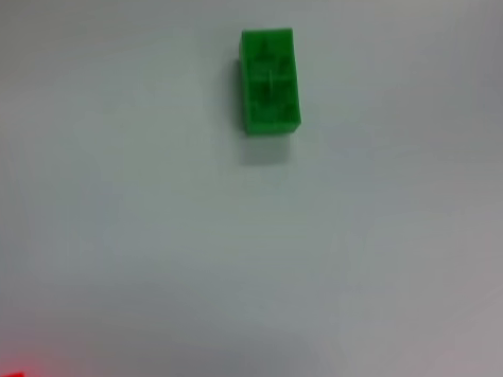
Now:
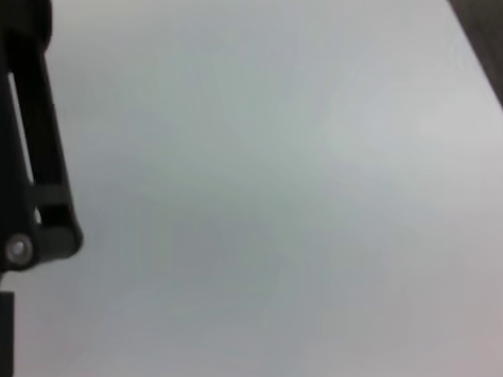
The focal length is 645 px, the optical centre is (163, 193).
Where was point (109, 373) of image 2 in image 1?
out of view
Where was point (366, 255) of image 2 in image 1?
out of view
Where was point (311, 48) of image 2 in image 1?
out of view
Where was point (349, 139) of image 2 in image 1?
out of view
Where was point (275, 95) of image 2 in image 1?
out of view
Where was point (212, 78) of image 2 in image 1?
out of view
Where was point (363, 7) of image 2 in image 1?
out of view
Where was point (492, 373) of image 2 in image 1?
out of view
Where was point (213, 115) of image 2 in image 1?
out of view
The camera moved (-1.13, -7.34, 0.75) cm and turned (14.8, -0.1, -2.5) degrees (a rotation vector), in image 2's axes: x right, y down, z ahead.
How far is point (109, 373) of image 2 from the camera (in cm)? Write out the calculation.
Same point in image 1: out of view, so can't triangulate
Estimated depth: about 22.0 cm
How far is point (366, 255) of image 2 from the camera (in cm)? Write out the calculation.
Same point in image 1: out of view, so can't triangulate
Estimated depth: about 24.2 cm
